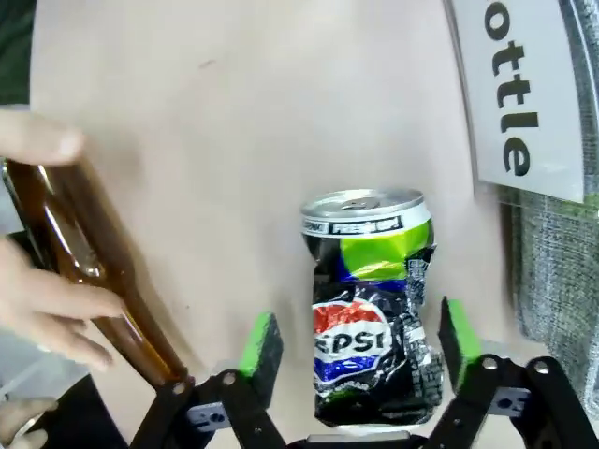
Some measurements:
Operator: how far away is the brown bottle at (83, 270) from the camera in this shot
Answer in a sentence.
Robot: Seen from the camera, the brown bottle at (83, 270) lies at a depth of 16.9 cm.
Operator: What distance separates the crushed can at (375, 308) from the brown bottle at (83, 270)? Answer in a sentence.
Robot: The crushed can at (375, 308) and the brown bottle at (83, 270) are 16.1 cm apart.
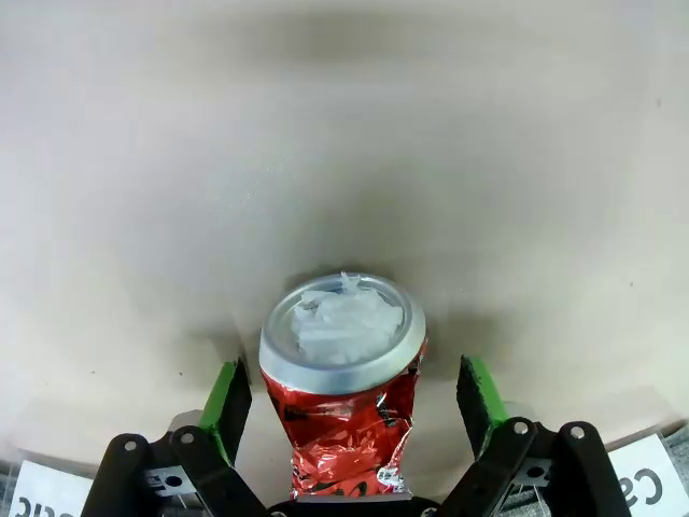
Operator: how far away is the red crushed can at (341, 403) from the camera in this shot
Answer in a sentence.
Robot: Seen from the camera, the red crushed can at (341, 403) lies at a depth of 11.4 cm.
Operator: What distance separates the red crushed can at (341, 403) from the point at (182, 27)? Answer in a sentence.
Robot: The red crushed can at (341, 403) and the point at (182, 27) are 13.4 cm apart.
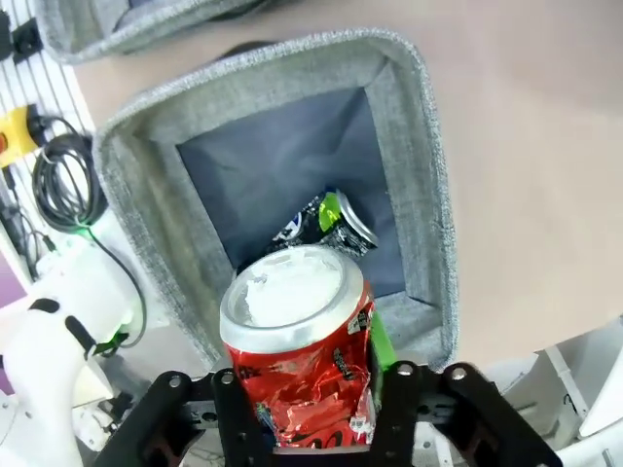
Operator: how far away is the can at (299, 341) from the camera in this shot
Answer in a sentence.
Robot: Seen from the camera, the can at (299, 341) lies at a depth of 10.6 cm.
Operator: What distance separates the point at (158, 69) from the can at (299, 341)? Answer in a sentence.
Robot: The point at (158, 69) and the can at (299, 341) are 26.7 cm apart.
